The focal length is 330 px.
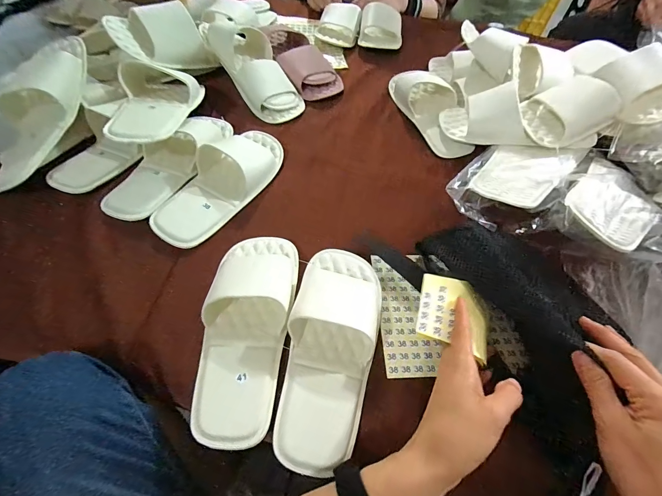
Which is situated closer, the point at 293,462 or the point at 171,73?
the point at 293,462

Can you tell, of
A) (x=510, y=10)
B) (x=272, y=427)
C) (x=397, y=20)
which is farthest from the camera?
(x=510, y=10)

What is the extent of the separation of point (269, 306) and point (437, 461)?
226mm

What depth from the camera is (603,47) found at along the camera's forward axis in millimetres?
547

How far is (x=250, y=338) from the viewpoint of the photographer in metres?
0.36

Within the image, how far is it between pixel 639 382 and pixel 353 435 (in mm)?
238

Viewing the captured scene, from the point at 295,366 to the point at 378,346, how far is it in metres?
0.10

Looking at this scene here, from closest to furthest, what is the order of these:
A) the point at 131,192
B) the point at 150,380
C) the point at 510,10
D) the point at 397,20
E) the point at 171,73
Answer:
1. the point at 150,380
2. the point at 131,192
3. the point at 171,73
4. the point at 397,20
5. the point at 510,10

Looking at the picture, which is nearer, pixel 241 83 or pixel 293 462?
pixel 293 462

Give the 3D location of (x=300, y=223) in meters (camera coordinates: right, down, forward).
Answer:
(-0.046, -0.038, 0.498)

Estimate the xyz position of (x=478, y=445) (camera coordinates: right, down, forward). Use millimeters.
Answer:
(110, 148, 243)

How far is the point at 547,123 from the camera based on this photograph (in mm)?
513

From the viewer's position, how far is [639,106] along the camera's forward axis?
46.6 centimetres

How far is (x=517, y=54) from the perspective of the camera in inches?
21.32

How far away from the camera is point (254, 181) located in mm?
473

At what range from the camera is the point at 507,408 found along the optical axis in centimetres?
25.4

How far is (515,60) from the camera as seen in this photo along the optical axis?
0.54 metres

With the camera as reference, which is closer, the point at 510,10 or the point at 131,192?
the point at 131,192

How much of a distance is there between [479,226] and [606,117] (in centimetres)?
27.2

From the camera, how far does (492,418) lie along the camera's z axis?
0.820 ft

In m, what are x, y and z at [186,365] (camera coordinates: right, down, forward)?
(-0.178, 0.145, 0.400)

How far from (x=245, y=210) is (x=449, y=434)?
369mm

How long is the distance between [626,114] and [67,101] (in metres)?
0.82
